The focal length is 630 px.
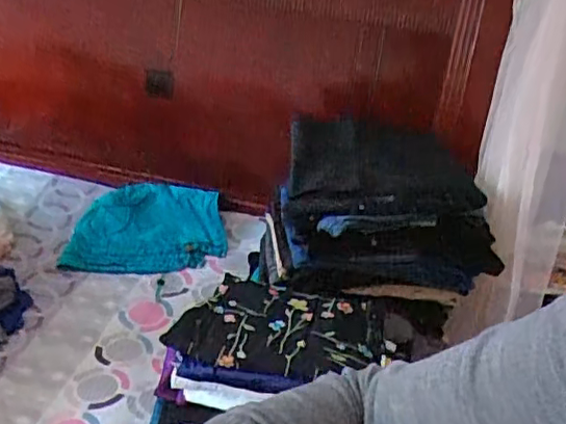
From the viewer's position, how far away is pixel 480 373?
0.31 metres

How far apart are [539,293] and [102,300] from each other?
857 mm

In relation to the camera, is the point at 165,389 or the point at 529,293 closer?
the point at 165,389

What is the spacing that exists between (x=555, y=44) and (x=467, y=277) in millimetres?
414

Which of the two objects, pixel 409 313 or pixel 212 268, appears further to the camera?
pixel 212 268

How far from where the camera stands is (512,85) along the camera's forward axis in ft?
2.86

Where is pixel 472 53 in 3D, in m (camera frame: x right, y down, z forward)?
(0.331, -0.276, 1.107)

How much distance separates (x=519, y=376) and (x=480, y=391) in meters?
0.02

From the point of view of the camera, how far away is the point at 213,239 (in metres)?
1.45

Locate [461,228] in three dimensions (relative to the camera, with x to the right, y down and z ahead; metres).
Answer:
(0.276, 0.025, 0.978)

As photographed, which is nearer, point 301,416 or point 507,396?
point 507,396

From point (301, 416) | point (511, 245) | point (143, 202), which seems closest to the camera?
point (301, 416)

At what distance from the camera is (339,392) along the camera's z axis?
1.248 ft

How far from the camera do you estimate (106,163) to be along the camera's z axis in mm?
1743

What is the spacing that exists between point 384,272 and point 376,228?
0.10 m

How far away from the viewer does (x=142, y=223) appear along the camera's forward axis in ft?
4.85

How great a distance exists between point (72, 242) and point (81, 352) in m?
0.34

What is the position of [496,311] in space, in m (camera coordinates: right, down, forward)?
(0.374, 0.174, 1.104)

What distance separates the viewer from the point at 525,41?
860 mm

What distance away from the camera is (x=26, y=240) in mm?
1465

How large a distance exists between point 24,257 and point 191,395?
722 millimetres

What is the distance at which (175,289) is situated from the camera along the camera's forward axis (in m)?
1.33

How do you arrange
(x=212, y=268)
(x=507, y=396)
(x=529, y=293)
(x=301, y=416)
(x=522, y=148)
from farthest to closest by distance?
1. (x=212, y=268)
2. (x=529, y=293)
3. (x=522, y=148)
4. (x=301, y=416)
5. (x=507, y=396)
